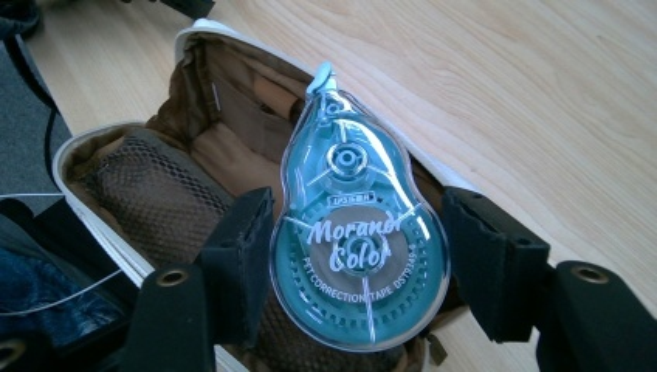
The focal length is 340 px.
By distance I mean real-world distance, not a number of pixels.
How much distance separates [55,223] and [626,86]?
51.2 centimetres

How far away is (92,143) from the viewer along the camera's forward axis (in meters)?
0.190

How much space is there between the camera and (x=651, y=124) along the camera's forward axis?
26.4 cm

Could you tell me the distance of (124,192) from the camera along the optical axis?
179 mm

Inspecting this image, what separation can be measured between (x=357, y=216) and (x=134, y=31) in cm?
32.7

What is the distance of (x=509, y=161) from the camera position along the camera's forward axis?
25.4 centimetres

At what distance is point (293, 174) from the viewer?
3.41 inches

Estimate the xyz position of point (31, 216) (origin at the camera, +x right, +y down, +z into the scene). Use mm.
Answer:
(-277, 29, 313)

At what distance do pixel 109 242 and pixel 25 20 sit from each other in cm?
27.6

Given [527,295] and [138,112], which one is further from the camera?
[138,112]

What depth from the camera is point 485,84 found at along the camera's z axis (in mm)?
281

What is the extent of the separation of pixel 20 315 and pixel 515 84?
1.347ft

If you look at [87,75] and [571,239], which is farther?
[87,75]

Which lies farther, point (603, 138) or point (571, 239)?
point (603, 138)

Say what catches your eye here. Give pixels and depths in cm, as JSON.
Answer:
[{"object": "teal tape dispenser", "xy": [357, 225], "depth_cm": 7.8}]

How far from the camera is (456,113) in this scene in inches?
10.63

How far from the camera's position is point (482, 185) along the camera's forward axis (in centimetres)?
24.8

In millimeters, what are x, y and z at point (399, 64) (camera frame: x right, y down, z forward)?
(61, -104, 289)
